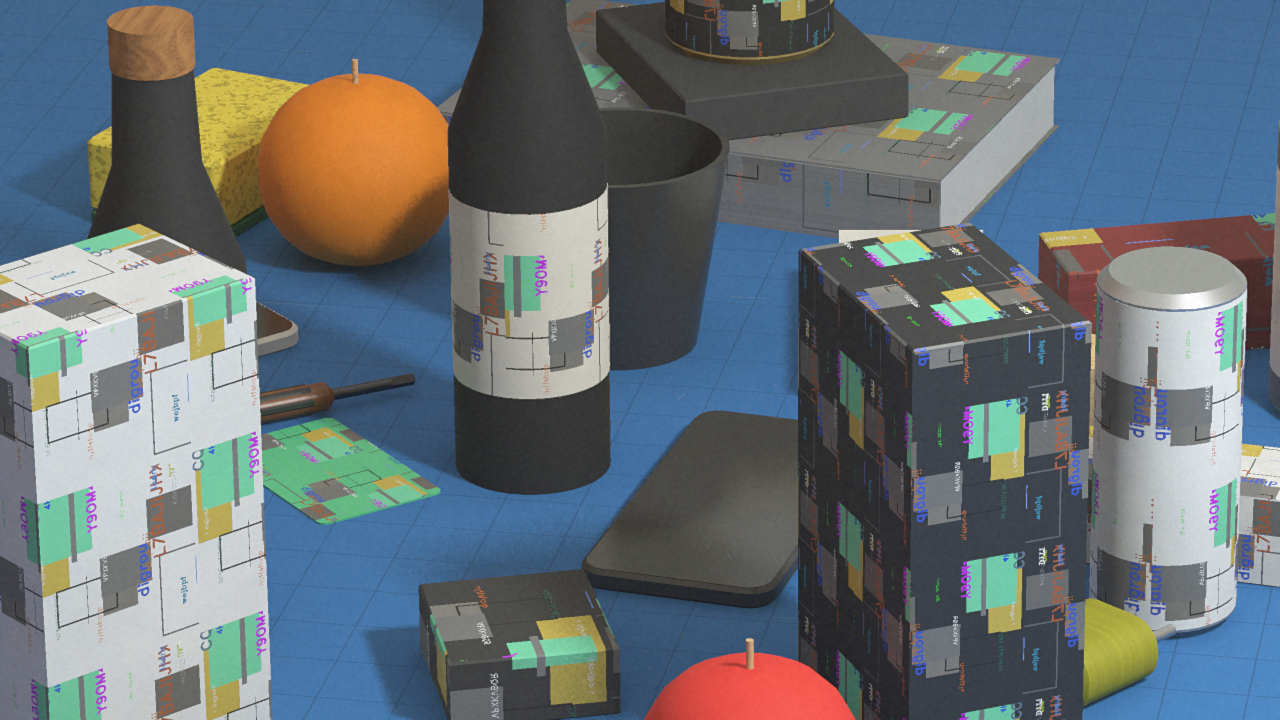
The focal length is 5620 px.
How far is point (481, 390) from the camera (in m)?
2.135
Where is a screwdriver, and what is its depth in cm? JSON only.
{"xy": [318, 397], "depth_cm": 221.1}
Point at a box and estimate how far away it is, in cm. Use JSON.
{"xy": [941, 480], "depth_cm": 185.7}
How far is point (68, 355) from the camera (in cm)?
184.6
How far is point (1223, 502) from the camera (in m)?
2.008
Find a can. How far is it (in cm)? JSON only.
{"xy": [1168, 436], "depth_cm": 198.9}
